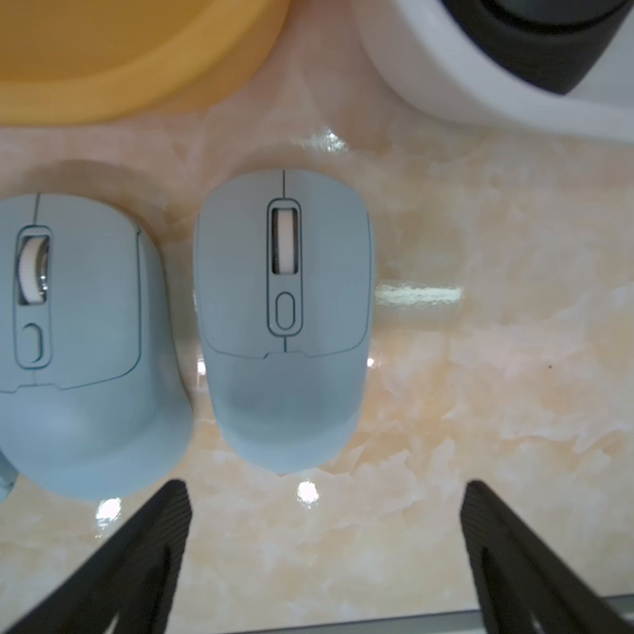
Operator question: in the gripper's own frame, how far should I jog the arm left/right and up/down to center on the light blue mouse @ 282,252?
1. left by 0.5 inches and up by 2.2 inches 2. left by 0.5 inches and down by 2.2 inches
1
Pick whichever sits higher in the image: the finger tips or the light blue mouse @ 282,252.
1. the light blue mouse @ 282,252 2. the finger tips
1
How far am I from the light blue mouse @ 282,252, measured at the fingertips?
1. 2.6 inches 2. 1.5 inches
1
